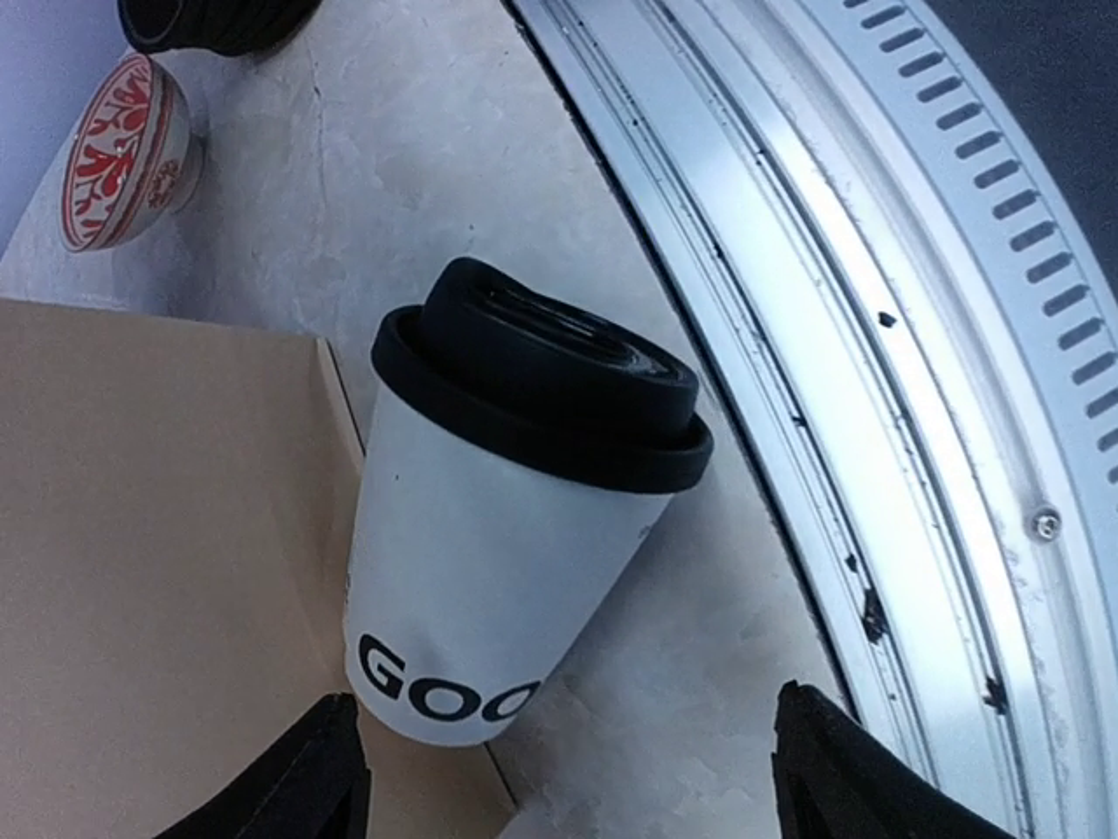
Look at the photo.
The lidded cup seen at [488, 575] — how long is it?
12.5 cm.

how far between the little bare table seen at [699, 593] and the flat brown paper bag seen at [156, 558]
16.1 cm.

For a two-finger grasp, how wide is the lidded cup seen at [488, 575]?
7.2 cm.

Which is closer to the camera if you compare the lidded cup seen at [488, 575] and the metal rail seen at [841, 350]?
The lidded cup.

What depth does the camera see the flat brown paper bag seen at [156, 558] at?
13.7 cm.

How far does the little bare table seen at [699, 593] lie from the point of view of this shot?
18.7 cm.

